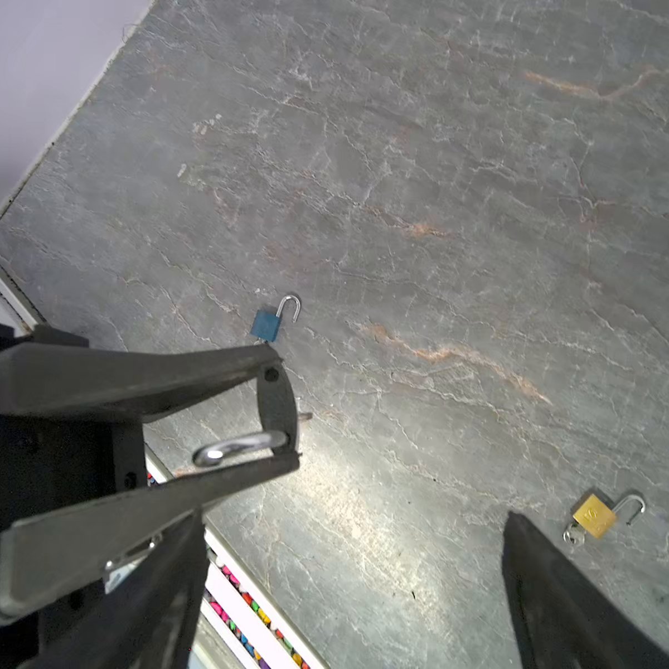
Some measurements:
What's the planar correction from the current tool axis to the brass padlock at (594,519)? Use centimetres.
19.7 centimetres right, 18.2 centimetres down
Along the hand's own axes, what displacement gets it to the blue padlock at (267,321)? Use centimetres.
8.2 centimetres left, 8.1 centimetres down, 27.4 centimetres forward
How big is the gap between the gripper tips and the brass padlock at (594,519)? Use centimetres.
approximately 30.2 centimetres
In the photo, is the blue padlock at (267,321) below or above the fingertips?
above
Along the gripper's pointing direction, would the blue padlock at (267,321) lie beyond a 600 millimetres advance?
no
